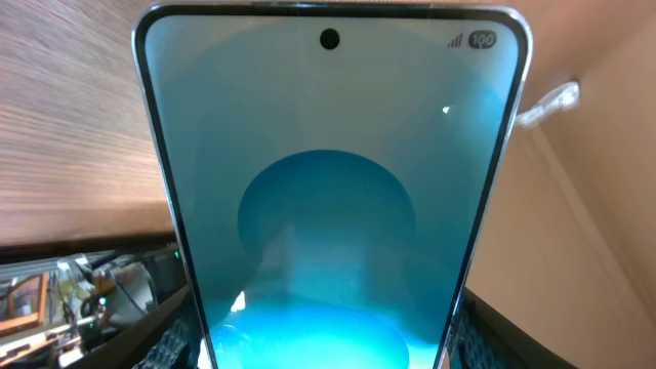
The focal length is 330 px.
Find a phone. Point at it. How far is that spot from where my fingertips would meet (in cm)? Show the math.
Where the fingertips would meet: at (325, 303), depth ≈ 9.5 cm
Phone: at (333, 107), depth ≈ 6.4 cm
Ahead = object depth − fingertip depth = 6.4 − 9.5 = -3.1 cm
Right of the fingertips ≈ 0.2 cm
Down from the fingertips ≈ -4.9 cm
Total distance = √(ahead² + right² + down²) = √((-3.1)² + 0.2² + (-4.9)²) = 5.8 cm
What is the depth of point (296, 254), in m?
0.079
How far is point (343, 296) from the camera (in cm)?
8.5
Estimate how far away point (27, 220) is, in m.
0.289
